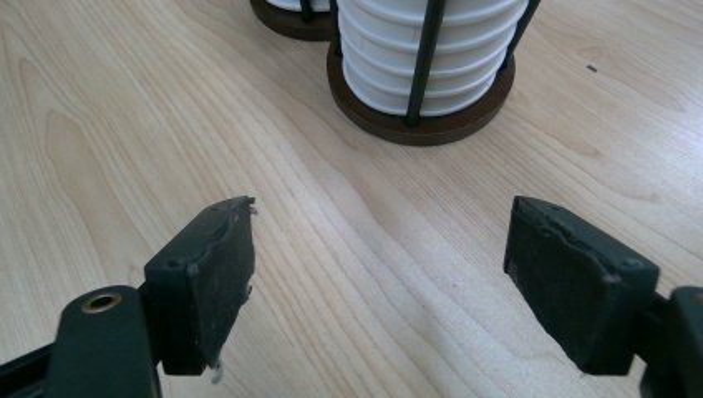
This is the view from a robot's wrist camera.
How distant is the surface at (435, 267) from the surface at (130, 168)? about 0.175 metres
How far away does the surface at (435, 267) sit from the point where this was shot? about 0.169 metres
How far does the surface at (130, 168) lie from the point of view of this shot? about 0.203 metres
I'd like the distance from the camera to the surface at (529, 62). about 0.217 metres
